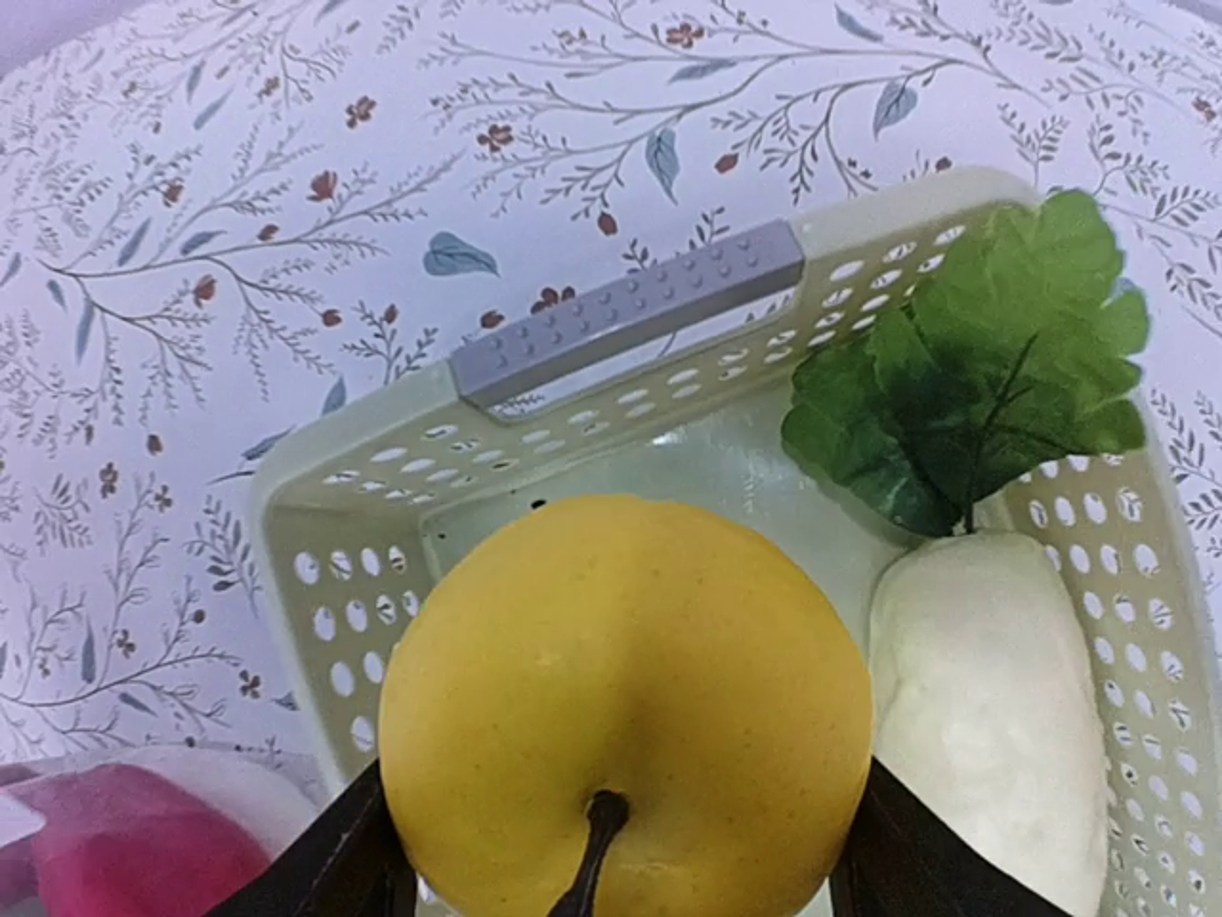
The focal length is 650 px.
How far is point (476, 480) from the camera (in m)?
0.197
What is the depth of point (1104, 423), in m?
0.123
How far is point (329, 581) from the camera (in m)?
0.158
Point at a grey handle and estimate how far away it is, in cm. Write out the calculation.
Pixel: (631, 308)
Edge pixels: (456, 384), (801, 244)
Size in the image = √((801 - 456)² + (384 - 244)²) = 372 px
Real size ≈ 8.0 cm
Distance = focal length × real size / size in the image = 650 × 8.0 / 372 = 14.0 cm
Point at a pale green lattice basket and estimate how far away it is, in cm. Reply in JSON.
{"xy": [327, 575], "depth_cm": 15.9}
